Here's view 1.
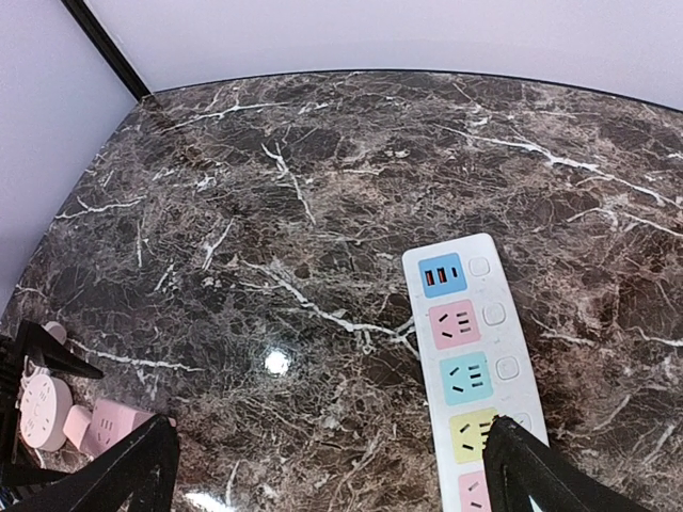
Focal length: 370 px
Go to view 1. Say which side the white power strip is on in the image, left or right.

Right

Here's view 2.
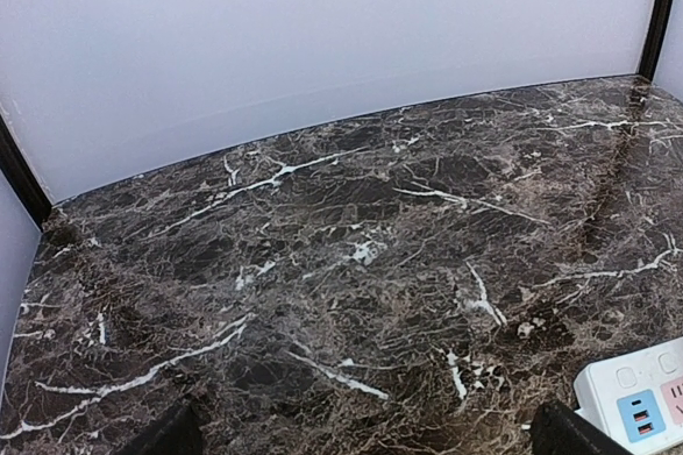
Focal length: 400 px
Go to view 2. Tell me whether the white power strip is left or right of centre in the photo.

Right

